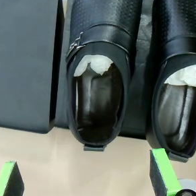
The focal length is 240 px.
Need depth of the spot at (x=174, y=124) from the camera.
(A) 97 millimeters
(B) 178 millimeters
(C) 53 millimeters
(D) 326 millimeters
(D) 326 millimeters
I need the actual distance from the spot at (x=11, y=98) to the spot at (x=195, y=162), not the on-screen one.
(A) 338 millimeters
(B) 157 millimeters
(A) 338 millimeters
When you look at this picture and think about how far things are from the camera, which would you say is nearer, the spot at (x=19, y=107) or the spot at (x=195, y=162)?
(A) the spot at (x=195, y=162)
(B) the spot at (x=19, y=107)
(B) the spot at (x=19, y=107)
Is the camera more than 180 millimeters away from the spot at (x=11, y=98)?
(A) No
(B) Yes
(B) Yes
